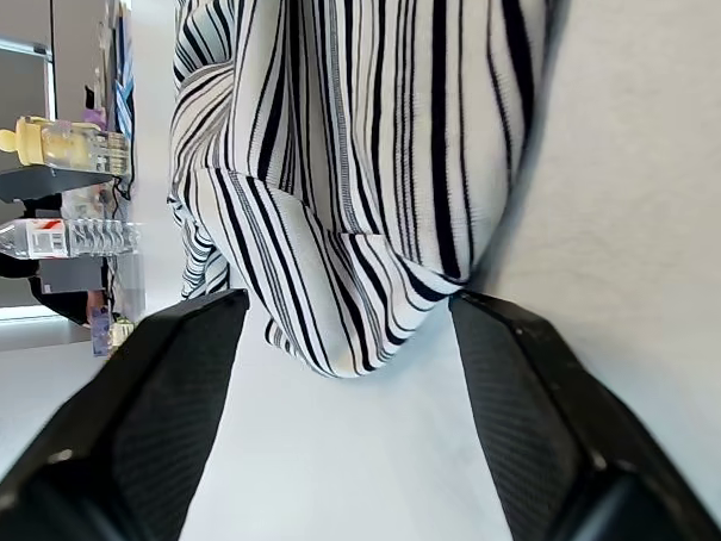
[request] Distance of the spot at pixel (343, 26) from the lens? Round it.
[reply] 0.12 meters
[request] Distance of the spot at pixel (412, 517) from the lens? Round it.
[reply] 0.12 meters
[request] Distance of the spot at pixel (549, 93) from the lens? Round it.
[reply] 0.08 meters
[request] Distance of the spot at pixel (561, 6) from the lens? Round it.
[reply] 0.08 meters
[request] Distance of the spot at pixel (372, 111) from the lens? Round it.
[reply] 0.10 meters
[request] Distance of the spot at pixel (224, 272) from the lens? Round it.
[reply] 0.25 meters
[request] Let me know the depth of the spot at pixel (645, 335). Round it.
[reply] 0.07 meters
